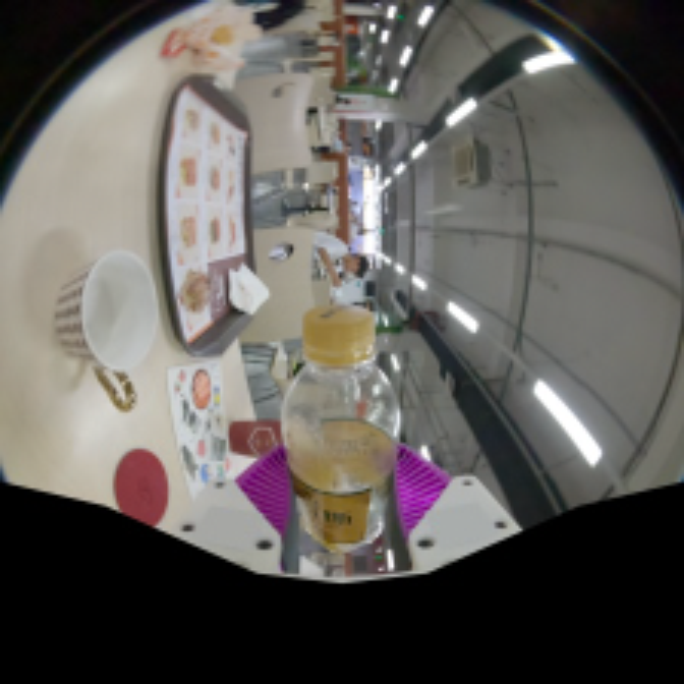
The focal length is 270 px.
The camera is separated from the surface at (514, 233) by 3.01 metres.
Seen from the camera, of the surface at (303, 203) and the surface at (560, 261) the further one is the surface at (303, 203).
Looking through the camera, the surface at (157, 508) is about 0.18 metres away.
